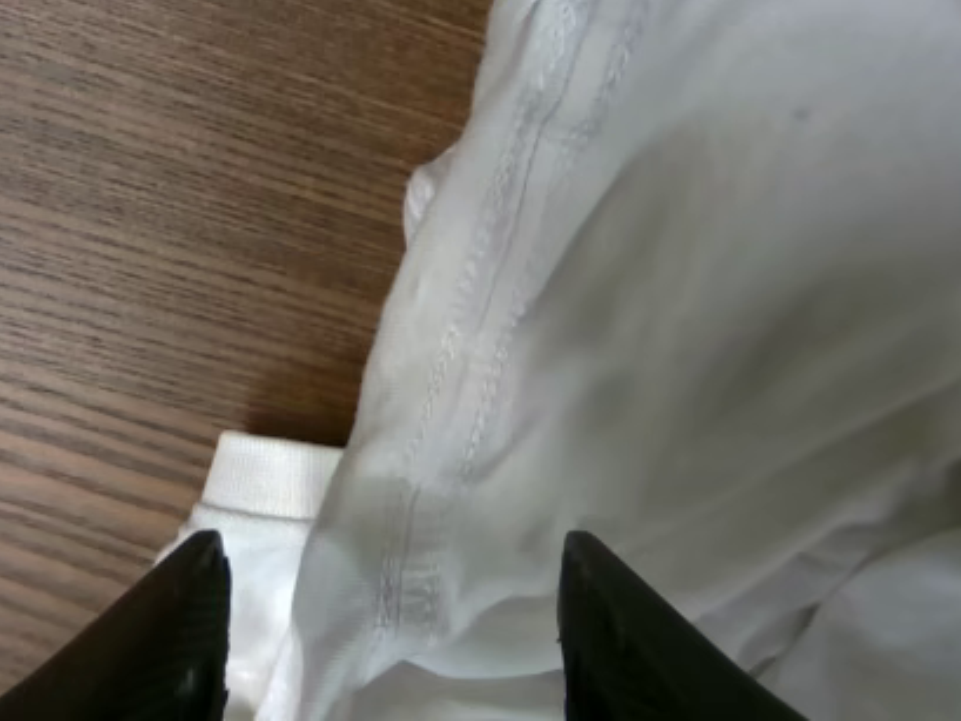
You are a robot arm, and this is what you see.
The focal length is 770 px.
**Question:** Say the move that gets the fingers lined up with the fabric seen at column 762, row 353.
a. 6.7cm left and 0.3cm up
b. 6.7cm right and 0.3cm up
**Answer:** b. 6.7cm right and 0.3cm up

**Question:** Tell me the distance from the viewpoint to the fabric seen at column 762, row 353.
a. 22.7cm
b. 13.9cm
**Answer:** b. 13.9cm

